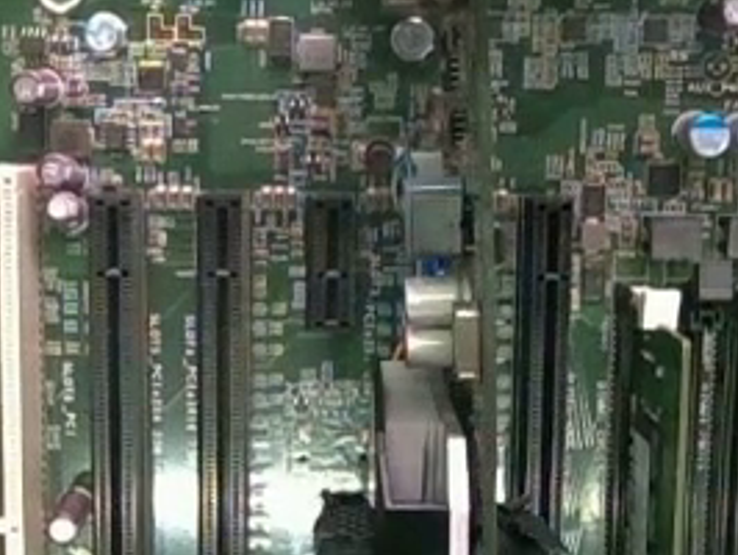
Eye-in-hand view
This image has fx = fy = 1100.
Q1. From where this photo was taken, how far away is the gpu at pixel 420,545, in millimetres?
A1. 135 millimetres

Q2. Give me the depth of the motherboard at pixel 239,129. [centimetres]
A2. 20.9 centimetres

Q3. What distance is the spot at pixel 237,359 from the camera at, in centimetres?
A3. 21.6 centimetres

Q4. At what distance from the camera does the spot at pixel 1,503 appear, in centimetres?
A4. 20.9 centimetres

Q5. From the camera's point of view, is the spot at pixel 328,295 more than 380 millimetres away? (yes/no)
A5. no

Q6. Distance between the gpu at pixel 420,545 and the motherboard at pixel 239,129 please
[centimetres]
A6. 10.0 centimetres

